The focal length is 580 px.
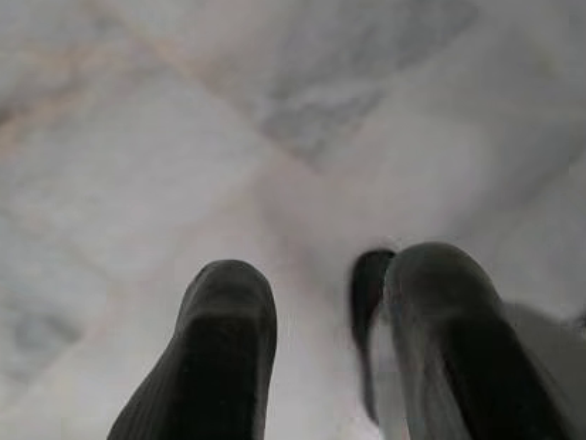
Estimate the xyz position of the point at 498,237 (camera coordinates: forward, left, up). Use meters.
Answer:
(0.625, -0.224, -0.020)

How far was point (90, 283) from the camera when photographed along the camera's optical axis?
634mm

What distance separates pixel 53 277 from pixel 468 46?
1.699 feet

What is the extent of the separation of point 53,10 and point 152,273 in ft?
0.99

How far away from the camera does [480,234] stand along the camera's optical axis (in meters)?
0.63

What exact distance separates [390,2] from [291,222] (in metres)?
0.26

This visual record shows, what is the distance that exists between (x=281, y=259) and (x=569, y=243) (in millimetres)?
313

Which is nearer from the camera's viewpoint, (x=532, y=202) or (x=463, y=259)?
(x=463, y=259)

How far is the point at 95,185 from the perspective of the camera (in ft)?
2.08

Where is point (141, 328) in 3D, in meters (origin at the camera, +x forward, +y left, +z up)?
(0.633, 0.168, -0.121)

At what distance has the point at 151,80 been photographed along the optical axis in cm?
63.3

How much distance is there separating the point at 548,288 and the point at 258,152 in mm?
348

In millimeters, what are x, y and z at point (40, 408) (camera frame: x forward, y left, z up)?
(637, 285, -212)

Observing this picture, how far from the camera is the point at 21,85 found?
2.083ft

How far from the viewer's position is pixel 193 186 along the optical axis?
632 millimetres

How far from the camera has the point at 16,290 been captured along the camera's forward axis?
25.04 inches

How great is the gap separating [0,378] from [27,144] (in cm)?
26.4

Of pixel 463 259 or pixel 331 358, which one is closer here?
pixel 463 259

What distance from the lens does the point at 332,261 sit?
630 millimetres

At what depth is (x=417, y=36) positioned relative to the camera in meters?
0.63
